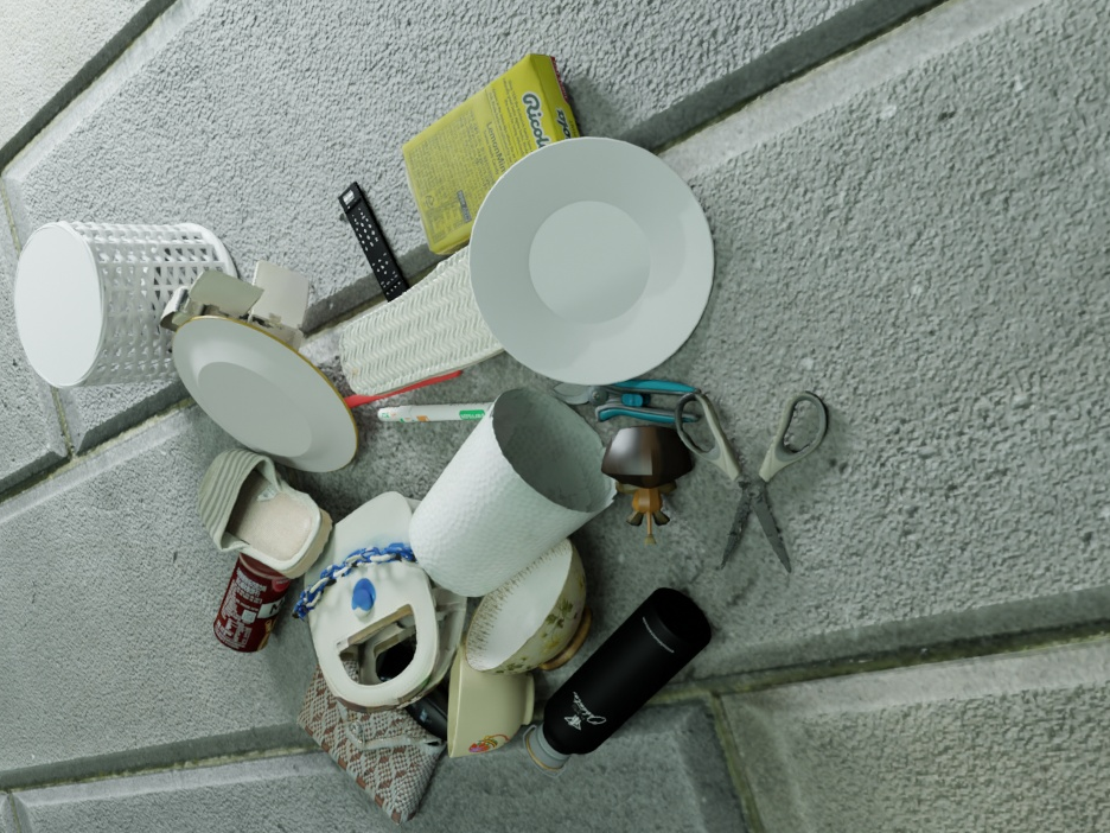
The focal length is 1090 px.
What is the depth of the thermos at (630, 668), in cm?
96.8
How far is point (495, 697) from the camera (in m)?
1.001
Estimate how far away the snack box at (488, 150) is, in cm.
99.8
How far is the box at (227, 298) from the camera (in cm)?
114.7
